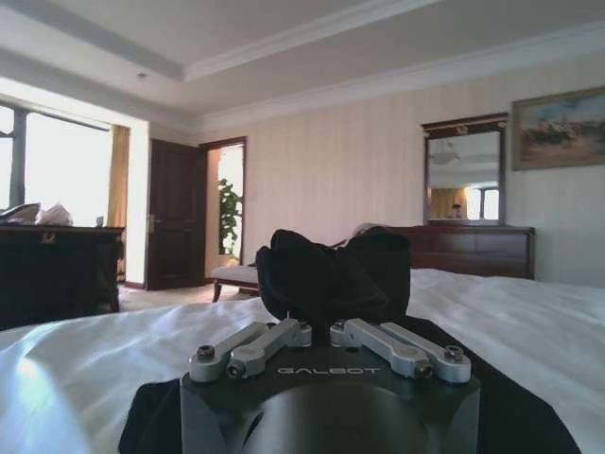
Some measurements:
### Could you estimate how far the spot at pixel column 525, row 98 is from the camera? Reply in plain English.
The spot at pixel column 525, row 98 sits 3181 mm from the camera.

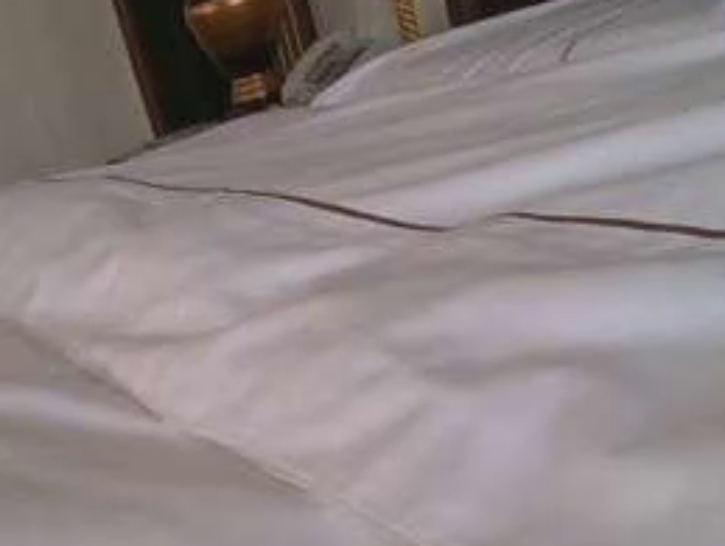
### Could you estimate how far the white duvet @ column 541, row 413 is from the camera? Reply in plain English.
The white duvet @ column 541, row 413 sits 389 mm from the camera.

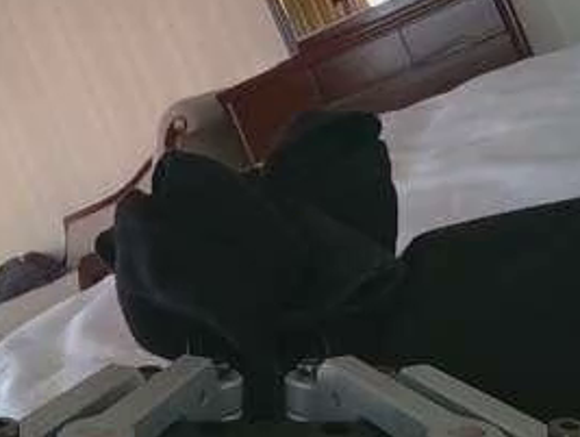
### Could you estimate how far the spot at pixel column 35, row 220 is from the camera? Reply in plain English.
The spot at pixel column 35, row 220 sits 4280 mm from the camera.

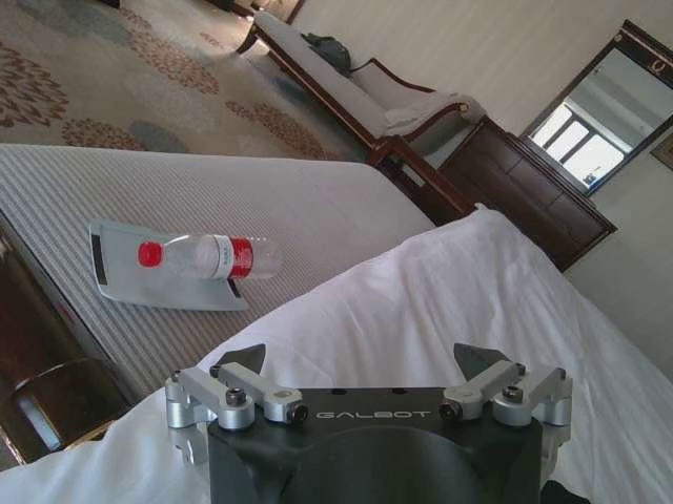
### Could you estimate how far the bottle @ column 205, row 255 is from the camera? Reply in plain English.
The bottle @ column 205, row 255 sits 556 mm from the camera.

